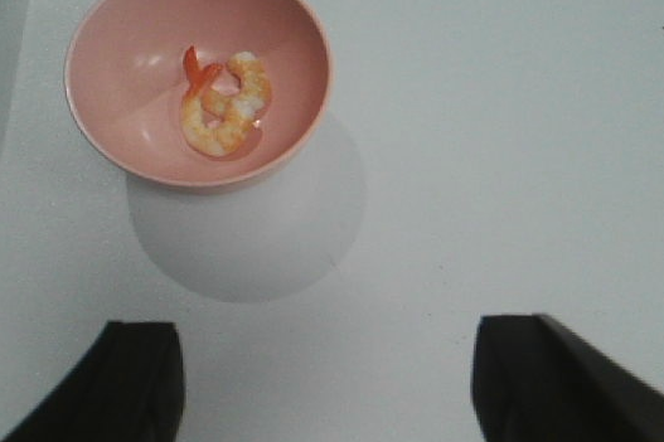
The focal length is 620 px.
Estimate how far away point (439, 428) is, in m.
0.318
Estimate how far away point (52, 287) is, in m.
0.330
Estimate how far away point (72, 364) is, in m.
0.316
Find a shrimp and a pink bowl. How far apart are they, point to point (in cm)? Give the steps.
Shrimp: at (217, 141), depth ~ 35.3 cm
Pink bowl: at (212, 6), depth ~ 35.8 cm
Difference in the image plane ~ 7.8 cm
Depth difference = 35.8 - 35.3 = 0.5 cm
Straight-line distance = sqrt(difference in the image plane**2 + depth difference**2) = sqrt(7.8**2 + 0.5**2) = 7.8 cm
